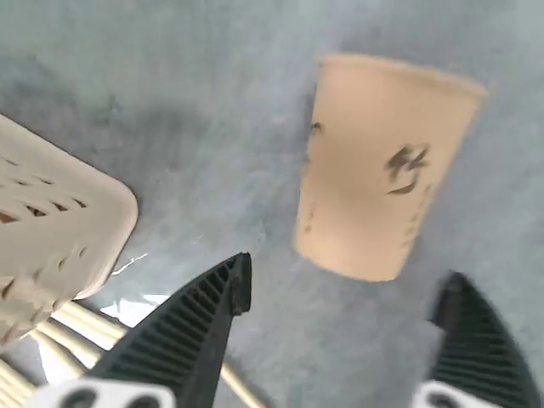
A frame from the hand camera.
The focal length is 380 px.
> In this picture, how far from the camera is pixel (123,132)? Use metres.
About 0.209 metres.
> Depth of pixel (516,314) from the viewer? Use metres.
Around 0.222 metres.
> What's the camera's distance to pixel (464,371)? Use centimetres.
It's 8.1 centimetres away.
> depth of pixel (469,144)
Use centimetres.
Its depth is about 21.2 centimetres.
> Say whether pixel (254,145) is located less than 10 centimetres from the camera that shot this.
No.
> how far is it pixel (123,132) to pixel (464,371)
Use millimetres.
193 millimetres
